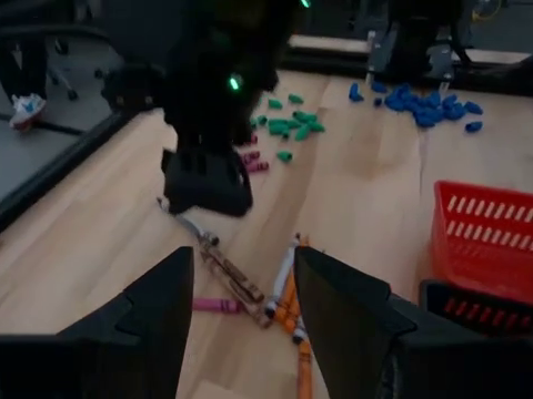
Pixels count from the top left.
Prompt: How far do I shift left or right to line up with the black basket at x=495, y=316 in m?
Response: Maybe 0.168m right.

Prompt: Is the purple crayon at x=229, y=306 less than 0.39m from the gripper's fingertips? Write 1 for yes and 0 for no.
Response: 1

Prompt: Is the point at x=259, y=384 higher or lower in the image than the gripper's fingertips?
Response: The point at x=259, y=384 is lower in the image.

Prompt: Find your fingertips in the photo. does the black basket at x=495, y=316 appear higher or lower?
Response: In the photo, the black basket at x=495, y=316 appears lower than the fingertips.

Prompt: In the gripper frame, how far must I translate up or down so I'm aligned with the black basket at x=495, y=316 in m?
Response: Looks like 0.092m down.

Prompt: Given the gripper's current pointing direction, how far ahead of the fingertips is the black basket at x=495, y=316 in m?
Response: About 0.094m.

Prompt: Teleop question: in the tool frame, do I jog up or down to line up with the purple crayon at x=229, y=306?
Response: It's down in the gripper's frame.

